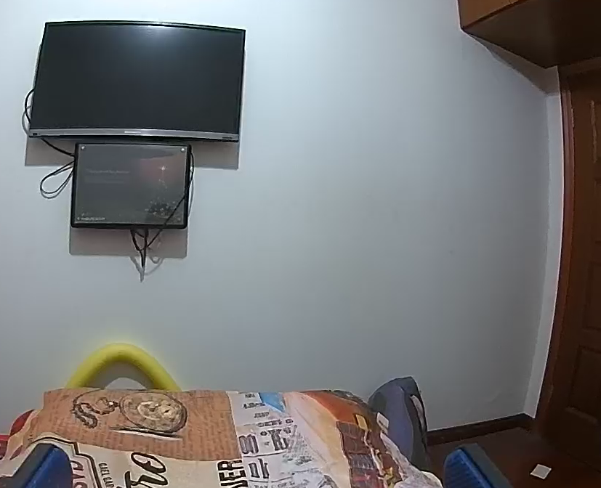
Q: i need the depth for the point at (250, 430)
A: About 0.76m
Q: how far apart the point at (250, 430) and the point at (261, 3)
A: About 1.56m
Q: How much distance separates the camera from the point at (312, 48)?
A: About 1.68m
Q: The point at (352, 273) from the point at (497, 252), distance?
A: About 0.81m
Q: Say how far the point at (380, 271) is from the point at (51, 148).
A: About 1.34m
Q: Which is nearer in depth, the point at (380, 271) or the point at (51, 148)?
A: The point at (51, 148)
